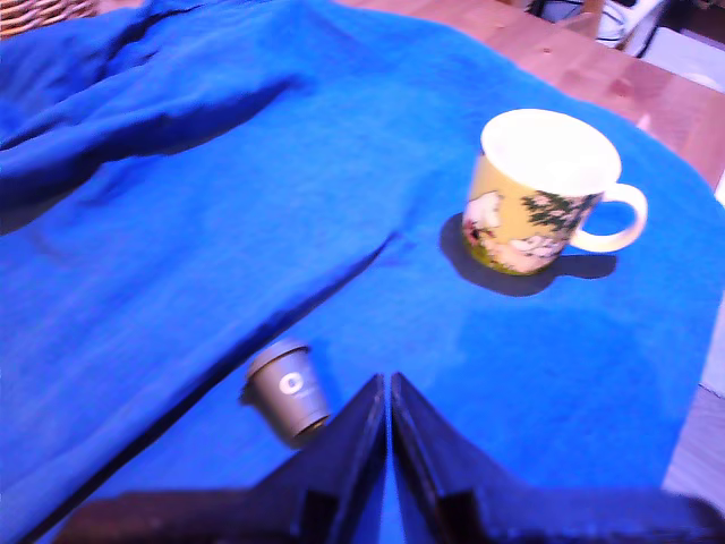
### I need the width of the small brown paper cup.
2.9 cm

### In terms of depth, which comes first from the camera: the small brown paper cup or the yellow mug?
the small brown paper cup

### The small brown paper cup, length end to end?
4.3 cm

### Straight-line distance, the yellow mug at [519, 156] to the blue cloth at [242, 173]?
19.4 cm

